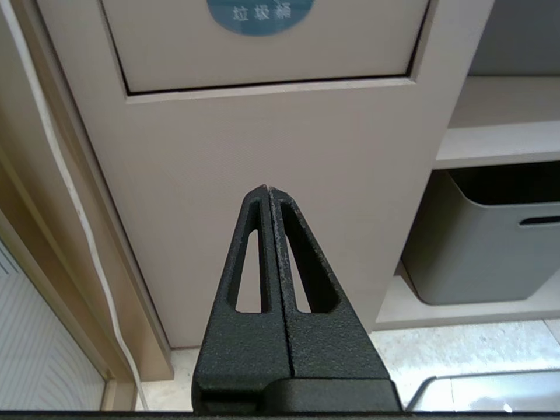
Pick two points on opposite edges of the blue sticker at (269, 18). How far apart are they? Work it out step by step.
Real size ≈ 8.4 cm
Edge pixels: (213, 18), (304, 18)
Apparent size = 304 − 213 = 91 px
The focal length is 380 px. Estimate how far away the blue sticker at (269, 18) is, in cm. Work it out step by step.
Depth = focal length × real size / apparent size = 380 × 8.4 / 91 = 35.1 cm
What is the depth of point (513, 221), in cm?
57.6
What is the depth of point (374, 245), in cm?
56.1
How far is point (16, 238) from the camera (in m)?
0.408
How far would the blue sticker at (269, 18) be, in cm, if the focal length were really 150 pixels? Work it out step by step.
Depth = focal length × real size / apparent size = 150 × 8.4 / 91 = 13.8 cm
